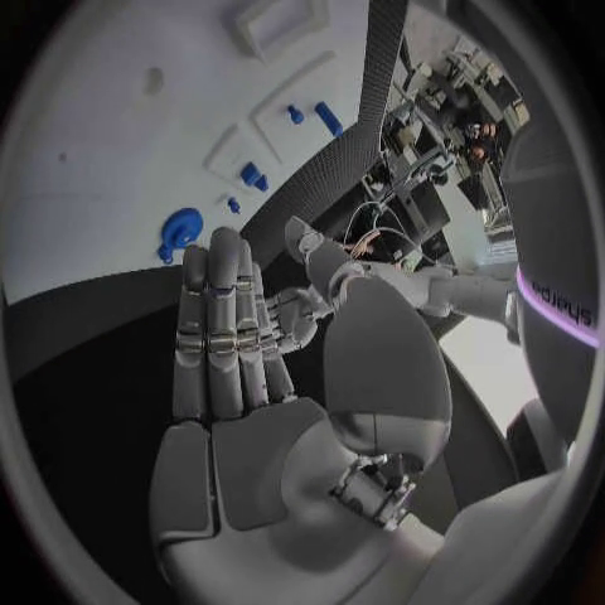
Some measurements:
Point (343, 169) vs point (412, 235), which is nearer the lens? Point (343, 169) is closest.
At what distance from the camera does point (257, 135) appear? Somewhere near 16.2 centimeters.
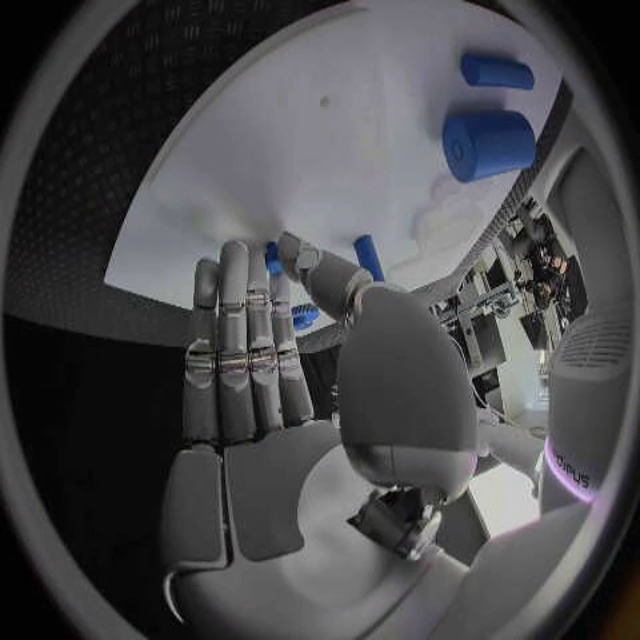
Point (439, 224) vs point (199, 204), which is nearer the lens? Point (199, 204) is closest.
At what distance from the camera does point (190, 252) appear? Somewhere near 10.7 centimeters.
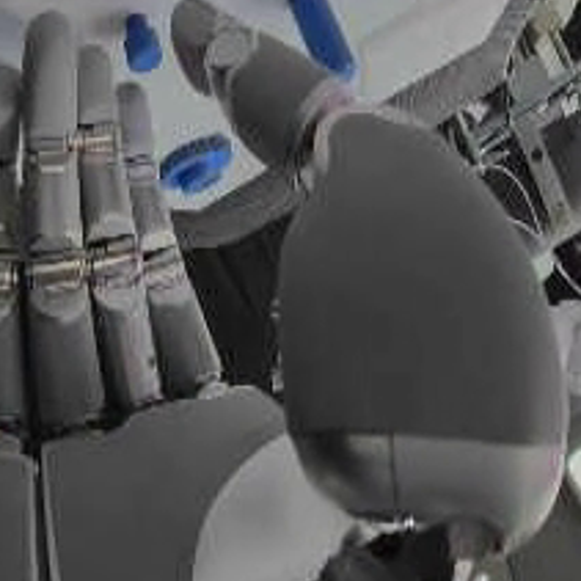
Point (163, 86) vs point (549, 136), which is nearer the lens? Point (163, 86) is closest.
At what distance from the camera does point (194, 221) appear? Somewhere near 48.5 centimeters.
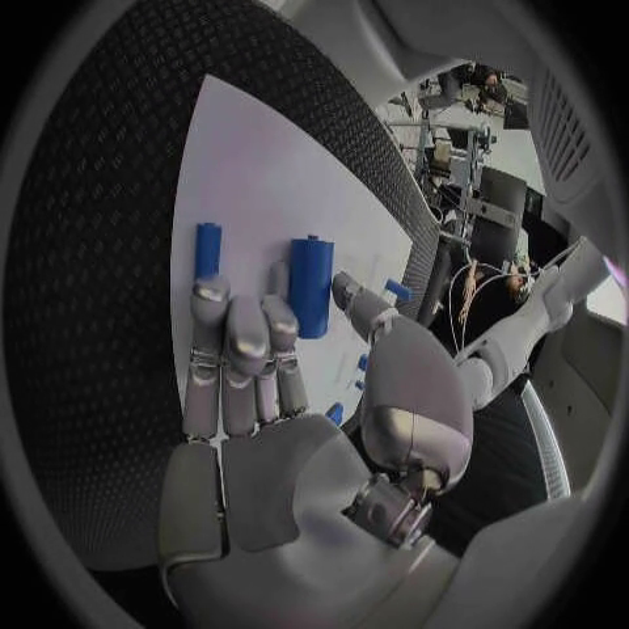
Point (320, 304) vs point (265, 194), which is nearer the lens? Point (265, 194) is closest.
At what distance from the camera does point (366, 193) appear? Somewhere near 17.6 centimeters.
